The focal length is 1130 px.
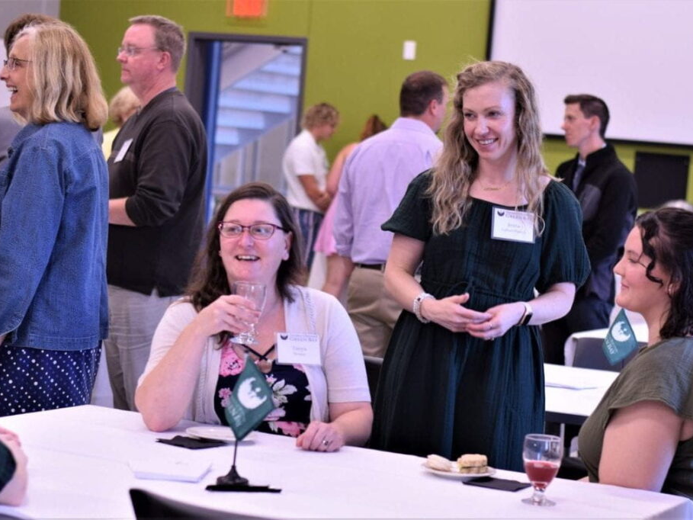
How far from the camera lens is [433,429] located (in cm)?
293

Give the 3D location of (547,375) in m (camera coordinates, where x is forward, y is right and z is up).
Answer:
(3.88, 0.69, -0.40)

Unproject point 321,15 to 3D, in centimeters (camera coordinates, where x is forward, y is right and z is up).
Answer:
(910, -20, 197)

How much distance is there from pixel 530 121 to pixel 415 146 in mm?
1920

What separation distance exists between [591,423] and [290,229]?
0.93 m

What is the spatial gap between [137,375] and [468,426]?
169 centimetres

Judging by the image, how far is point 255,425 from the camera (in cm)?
217

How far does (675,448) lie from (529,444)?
37 cm

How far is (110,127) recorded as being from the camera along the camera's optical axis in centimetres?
974

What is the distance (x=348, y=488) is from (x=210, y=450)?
0.38 metres

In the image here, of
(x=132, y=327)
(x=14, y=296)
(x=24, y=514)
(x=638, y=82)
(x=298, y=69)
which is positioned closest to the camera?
(x=24, y=514)

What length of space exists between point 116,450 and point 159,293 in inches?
73.9

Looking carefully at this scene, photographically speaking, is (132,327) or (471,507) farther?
(132,327)

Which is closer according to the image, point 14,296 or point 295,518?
point 295,518

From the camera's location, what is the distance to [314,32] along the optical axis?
914cm

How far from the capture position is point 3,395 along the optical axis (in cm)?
297

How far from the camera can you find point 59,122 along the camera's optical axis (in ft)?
9.83

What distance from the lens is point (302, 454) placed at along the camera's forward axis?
8.07 feet

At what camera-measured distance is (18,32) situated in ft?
10.7

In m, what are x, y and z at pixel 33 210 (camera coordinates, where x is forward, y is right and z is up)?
(2.90, -0.80, 0.13)

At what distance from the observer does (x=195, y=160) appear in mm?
4301

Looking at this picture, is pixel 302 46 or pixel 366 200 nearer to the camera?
pixel 366 200

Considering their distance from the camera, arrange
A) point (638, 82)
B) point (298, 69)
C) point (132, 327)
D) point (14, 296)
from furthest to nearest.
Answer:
1. point (298, 69)
2. point (638, 82)
3. point (132, 327)
4. point (14, 296)
